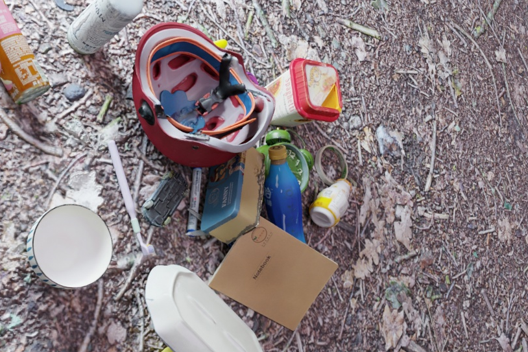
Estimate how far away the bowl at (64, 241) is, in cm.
82.6
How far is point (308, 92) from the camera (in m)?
1.073
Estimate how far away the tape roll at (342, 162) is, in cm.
122.9
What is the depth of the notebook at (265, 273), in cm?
102.9
